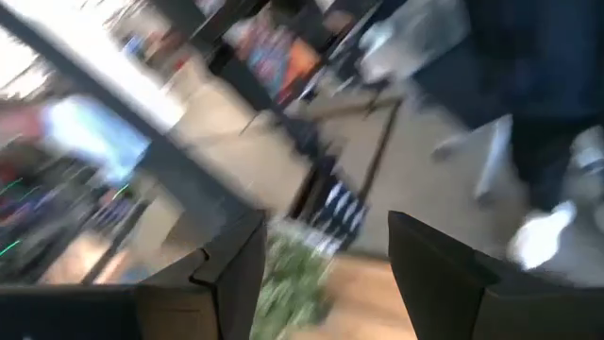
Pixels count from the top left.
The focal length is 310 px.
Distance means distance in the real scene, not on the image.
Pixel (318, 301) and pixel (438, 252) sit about 47.2 centimeters from each other.
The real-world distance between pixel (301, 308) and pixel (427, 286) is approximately 44.7 centimeters.
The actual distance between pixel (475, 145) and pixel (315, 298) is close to 125.4 centimeters.
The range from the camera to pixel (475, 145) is 142.0 centimeters.
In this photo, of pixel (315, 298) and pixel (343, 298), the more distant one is pixel (343, 298).
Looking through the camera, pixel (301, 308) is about 48.3 centimeters away.
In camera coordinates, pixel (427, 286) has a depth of 7.8 centimeters.
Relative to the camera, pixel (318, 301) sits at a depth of 50.3 centimeters.
